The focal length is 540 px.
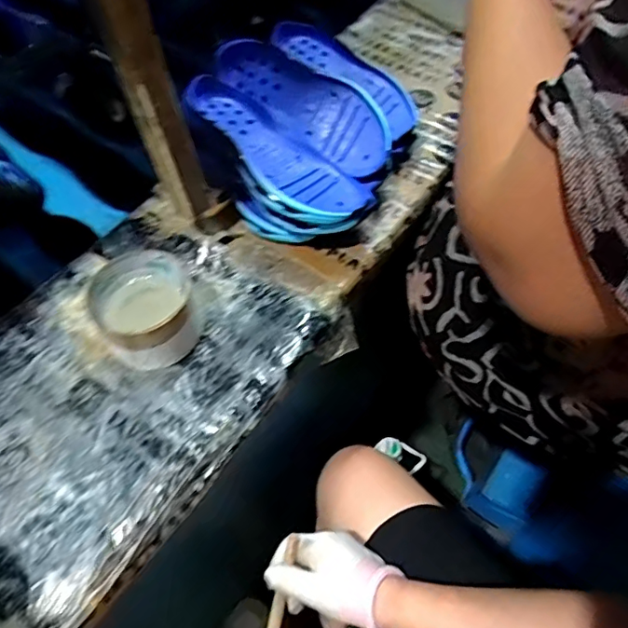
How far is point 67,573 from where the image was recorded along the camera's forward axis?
35.1 cm

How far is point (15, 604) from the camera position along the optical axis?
34.2 cm

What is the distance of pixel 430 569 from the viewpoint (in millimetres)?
473

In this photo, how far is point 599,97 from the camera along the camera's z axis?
0.21m

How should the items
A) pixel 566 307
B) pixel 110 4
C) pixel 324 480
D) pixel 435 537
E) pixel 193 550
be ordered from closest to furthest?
pixel 566 307
pixel 110 4
pixel 435 537
pixel 324 480
pixel 193 550

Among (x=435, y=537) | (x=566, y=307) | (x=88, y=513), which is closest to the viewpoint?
(x=566, y=307)

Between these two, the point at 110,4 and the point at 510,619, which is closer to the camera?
the point at 110,4

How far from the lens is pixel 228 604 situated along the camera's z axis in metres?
0.80

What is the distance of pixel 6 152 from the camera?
0.63 metres

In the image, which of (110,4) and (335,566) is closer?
(110,4)

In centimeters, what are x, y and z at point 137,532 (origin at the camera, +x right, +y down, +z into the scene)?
(-12.0, 14.9, 36.6)

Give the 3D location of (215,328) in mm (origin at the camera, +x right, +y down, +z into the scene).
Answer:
(-82, 12, 449)

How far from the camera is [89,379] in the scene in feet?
1.41

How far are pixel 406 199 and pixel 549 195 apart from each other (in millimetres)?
276

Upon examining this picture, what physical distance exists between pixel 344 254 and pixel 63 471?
0.28 meters

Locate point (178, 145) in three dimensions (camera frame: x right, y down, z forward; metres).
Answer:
(-0.102, -0.127, 0.405)

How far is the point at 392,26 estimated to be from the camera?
2.021 feet

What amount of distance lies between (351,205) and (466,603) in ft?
1.05

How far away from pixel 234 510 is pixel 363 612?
0.44m

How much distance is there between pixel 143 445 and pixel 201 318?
11.2cm

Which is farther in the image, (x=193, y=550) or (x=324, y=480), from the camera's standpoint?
(x=193, y=550)

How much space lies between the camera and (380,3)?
0.65 metres

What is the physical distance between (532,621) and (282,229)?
35.4cm
